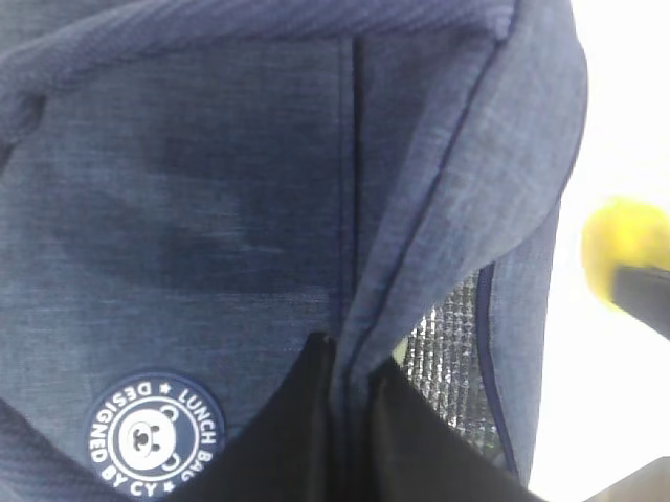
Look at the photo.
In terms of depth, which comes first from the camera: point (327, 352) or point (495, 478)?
Point (495, 478).
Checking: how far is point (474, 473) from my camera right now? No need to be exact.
Roughly 0.07 metres.
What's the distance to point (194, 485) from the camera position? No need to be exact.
Roughly 0.06 metres.
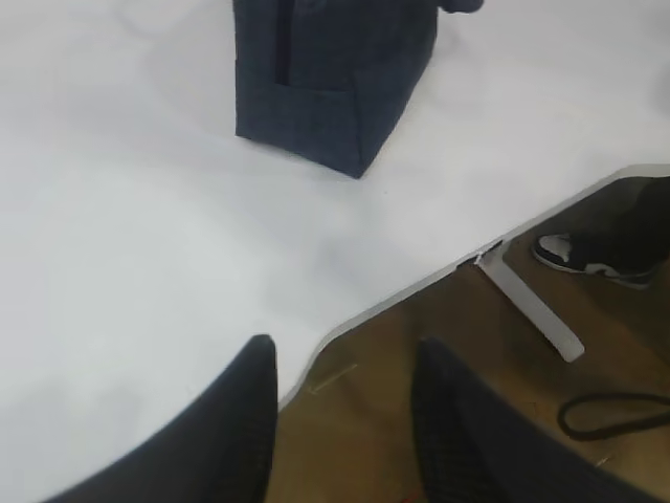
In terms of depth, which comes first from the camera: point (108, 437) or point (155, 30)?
Point (108, 437).
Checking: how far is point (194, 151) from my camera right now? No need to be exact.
Roughly 0.48 metres.
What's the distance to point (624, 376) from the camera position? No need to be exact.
Roughly 1.17 metres.
